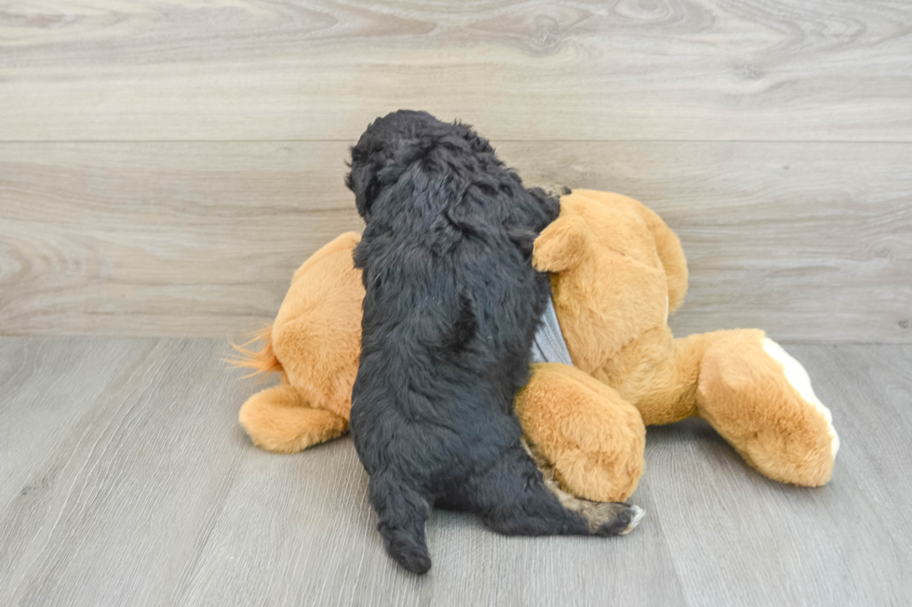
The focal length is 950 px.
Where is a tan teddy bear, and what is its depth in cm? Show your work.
Pixel: (597, 343)
Endpoints: (244, 352), (807, 380)
Span in the image = sqrt((807 - 244)^2 + (380 - 352)^2) = 564 px
True span ≈ 42.0 cm
Distance from the camera = focal length * true span / span in the image = 950 * 42.0 / 564 = 70.7 cm
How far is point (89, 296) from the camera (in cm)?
95.6
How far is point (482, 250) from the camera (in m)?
0.653
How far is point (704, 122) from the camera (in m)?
0.833
